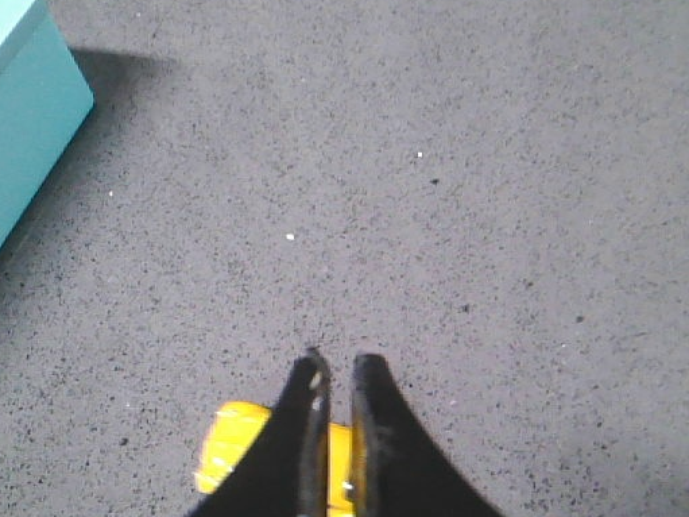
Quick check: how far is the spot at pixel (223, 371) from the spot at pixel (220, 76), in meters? ~0.244 meters
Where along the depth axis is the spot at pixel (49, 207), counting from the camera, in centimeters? ~46.9 centimeters
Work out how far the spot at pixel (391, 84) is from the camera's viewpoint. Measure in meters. ~0.473 meters
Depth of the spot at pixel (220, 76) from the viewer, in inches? ~20.0 inches
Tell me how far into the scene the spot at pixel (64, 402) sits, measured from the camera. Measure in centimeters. ~39.0 centimeters
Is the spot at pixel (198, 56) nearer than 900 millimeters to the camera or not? Yes
